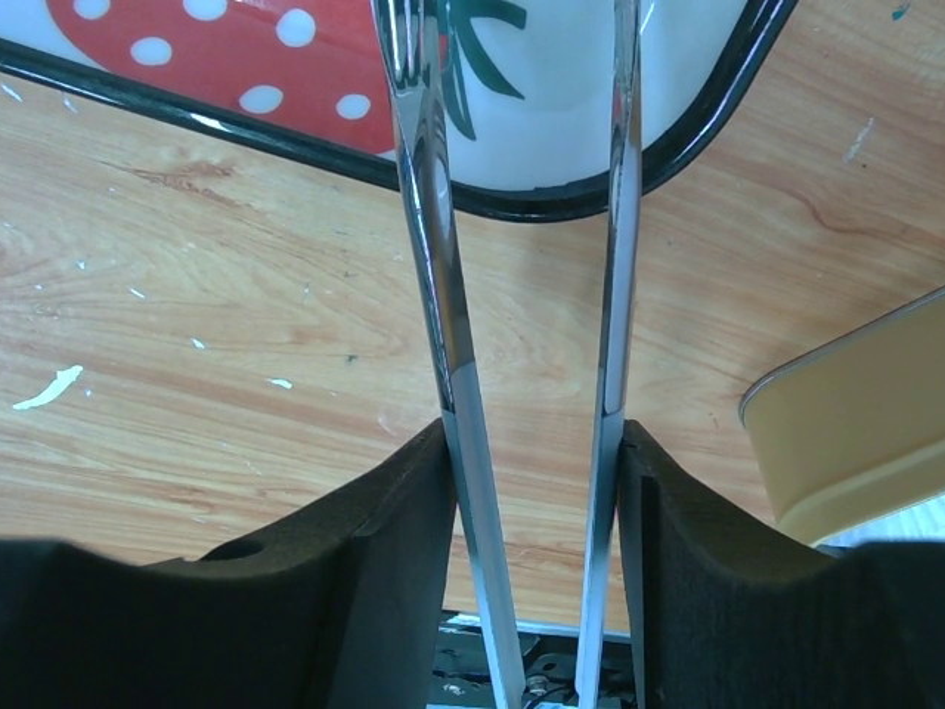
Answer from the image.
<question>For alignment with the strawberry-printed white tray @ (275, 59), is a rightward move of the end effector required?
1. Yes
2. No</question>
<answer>2.</answer>
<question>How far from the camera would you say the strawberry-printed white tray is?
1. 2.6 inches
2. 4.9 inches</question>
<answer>2.</answer>
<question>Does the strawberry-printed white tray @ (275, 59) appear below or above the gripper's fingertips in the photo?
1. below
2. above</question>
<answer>2.</answer>
